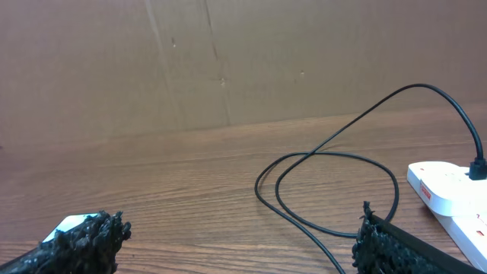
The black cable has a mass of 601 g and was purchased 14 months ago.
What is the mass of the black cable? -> The black cable has a mass of 601 g.
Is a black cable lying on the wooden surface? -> Yes, it is.
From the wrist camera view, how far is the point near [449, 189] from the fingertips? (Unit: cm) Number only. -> 27.8
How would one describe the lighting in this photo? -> Fairly even and moderately bright
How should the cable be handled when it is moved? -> It should be lifted gently without pulling sharply on its connected end.
